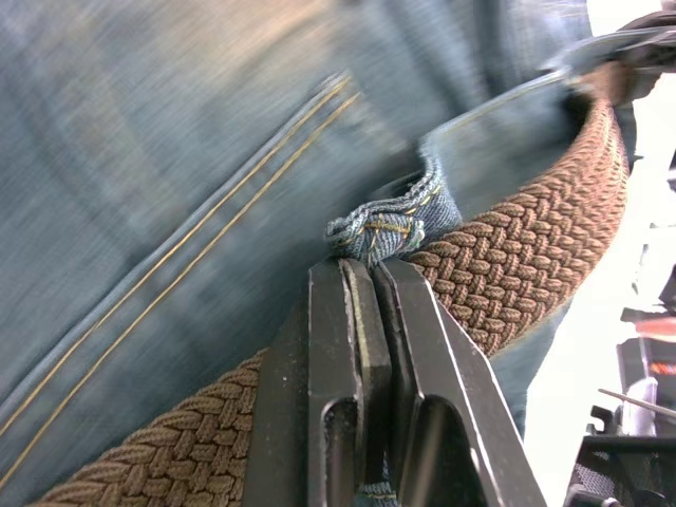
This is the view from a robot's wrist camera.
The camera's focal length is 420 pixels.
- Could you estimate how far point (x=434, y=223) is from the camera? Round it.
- 10 cm
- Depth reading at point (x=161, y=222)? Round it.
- 11 cm
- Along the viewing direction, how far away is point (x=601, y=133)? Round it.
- 13 cm
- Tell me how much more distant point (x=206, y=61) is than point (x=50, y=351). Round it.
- 3 cm
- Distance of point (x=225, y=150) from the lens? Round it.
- 12 cm
